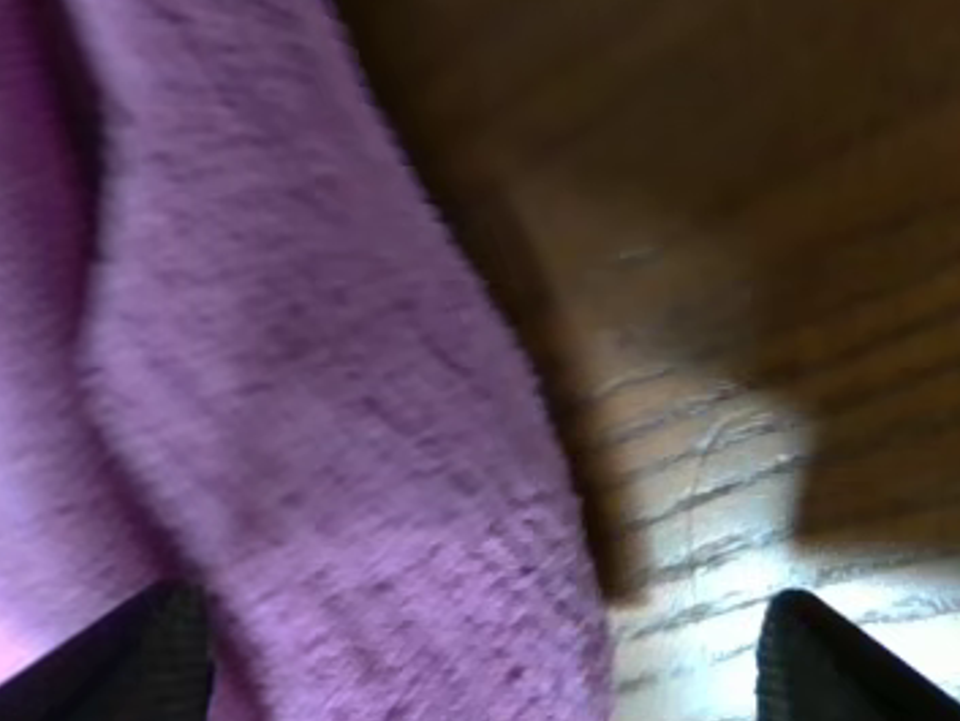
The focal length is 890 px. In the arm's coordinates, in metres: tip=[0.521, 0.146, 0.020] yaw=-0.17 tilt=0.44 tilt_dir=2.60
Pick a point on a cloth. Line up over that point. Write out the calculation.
Cloth: pixel (99, 338)
Spot straight below the gripper: (515, 605)
Offset right in the image ≈ -0.049 m
Offset up in the image ≈ 0.030 m
Image right, in the arm's axes = (cos(yaw), sin(yaw)) = (cos(-0.17), sin(-0.17)) = (0.986, -0.169)
Image up, in the arm's axes = (-sin(yaw), cos(yaw)) = (0.169, 0.986)
Move = offset right × image right + offset up × image up = -0.049 × (0.986, -0.169) + 0.030 × (0.169, 0.986) = (-0.043, 0.038) m
Target = tip + move = (0.521, 0.146) + (-0.043, 0.038) = (0.478, 0.184) m
Length of the move = √((-0.043)² + 0.038²) = 0.057 m
Lined up to begin with (within 0.02 m)? 0.057 ≥ 0.02, so no
